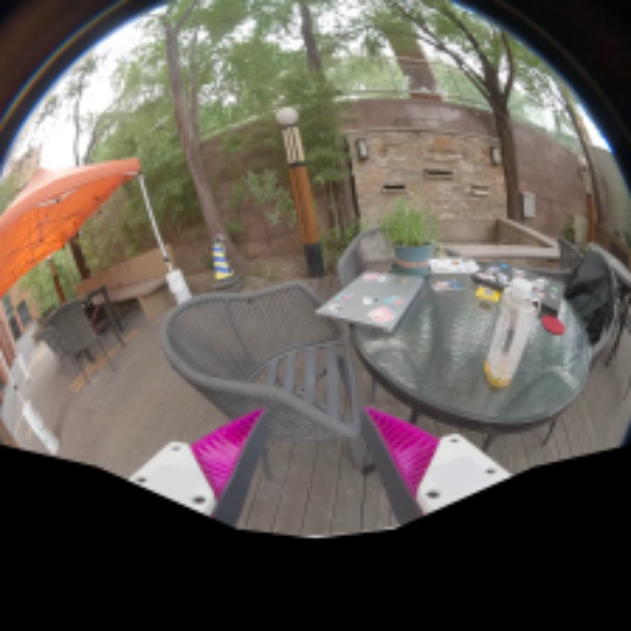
farther of the dark metal chair seen at (263,345) and the rough stone structure seen at (423,164)	the rough stone structure
sensor-to-round table seen at (466,361) distance	0.43 m
camera range to the surface at (339,122)	2.24 m
farther of the surface at (145,269) and the surface at (130,305)	the surface at (130,305)
depth at the surface at (302,342)	1.08 m
the surface at (345,469) range from camera	0.92 m
distance from camera to the surface at (207,150)	2.58 m
the surface at (147,257) z distance from camera	2.70 m
